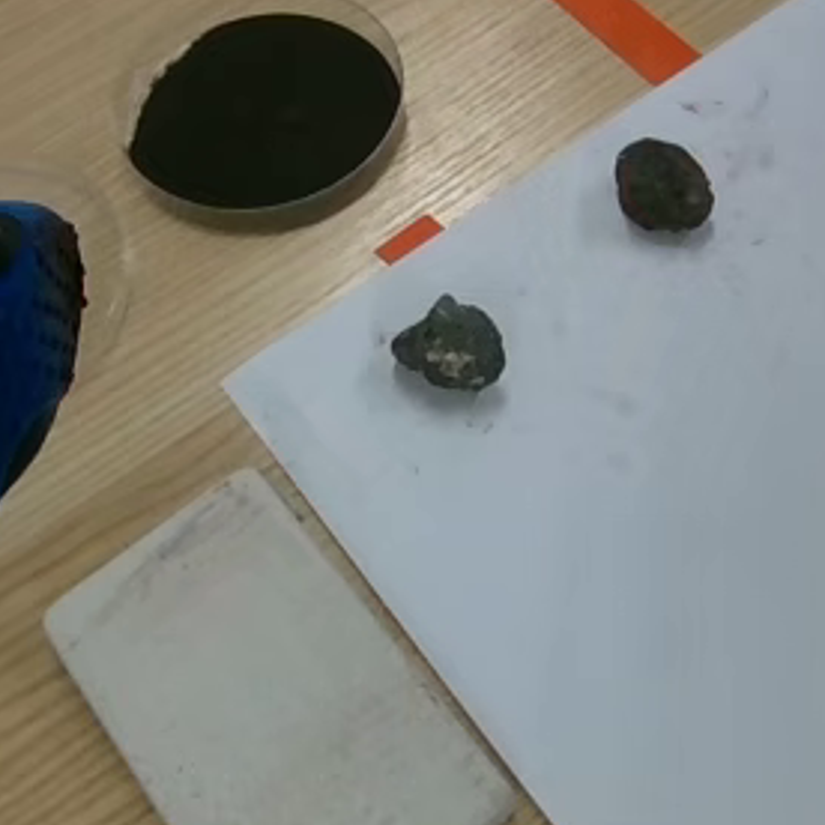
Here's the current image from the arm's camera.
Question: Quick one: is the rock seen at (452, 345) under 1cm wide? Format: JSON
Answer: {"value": false}

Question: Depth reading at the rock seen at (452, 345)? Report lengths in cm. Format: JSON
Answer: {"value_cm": 30}

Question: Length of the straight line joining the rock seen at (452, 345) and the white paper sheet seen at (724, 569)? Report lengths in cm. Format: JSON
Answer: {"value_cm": 9}

